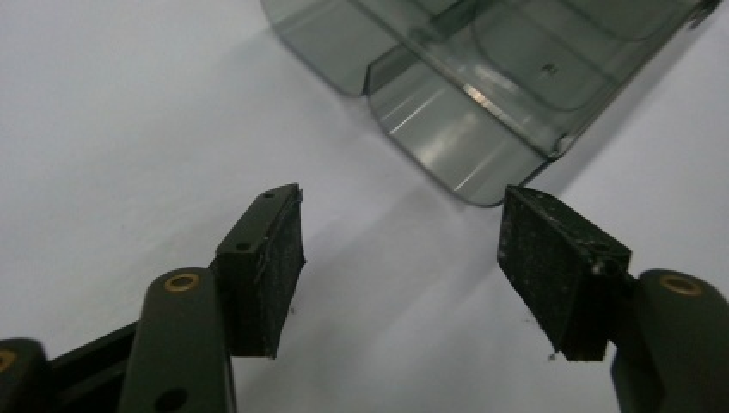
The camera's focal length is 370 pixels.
The scene depth at the spot at pixel (284,222) is 3in.
The actual distance between the spot at pixel (306,92) and the spot at pixel (232,314) is close to 4in.
The estimated depth of the spot at pixel (253,95) from the camera is 6in.
As the crow flies, the spot at pixel (284,222) to the spot at pixel (628,338) is 3in.
The spot at pixel (232,314) sits 3in from the camera.
Between the spot at pixel (396,183) and the spot at pixel (676,123), the distance is 5in.
In camera coordinates, the spot at pixel (676,123) has a depth of 6in.
The image puts the spot at pixel (306,92) at a depth of 6in.
